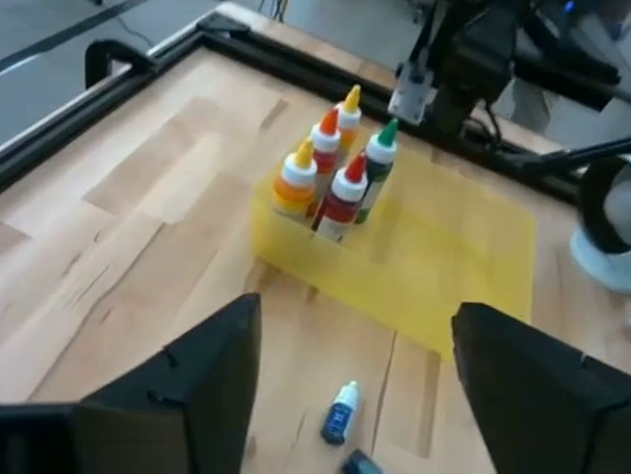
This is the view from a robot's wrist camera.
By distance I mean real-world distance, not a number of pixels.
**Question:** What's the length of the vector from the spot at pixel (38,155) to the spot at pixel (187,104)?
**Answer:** 18.4 centimetres

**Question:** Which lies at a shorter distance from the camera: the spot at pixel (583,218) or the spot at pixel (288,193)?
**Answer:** the spot at pixel (288,193)

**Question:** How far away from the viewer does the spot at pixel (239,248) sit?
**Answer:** 42.0 centimetres

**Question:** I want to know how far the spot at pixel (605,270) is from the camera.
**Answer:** 53.3 centimetres

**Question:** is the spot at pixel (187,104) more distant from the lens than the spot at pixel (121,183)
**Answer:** yep

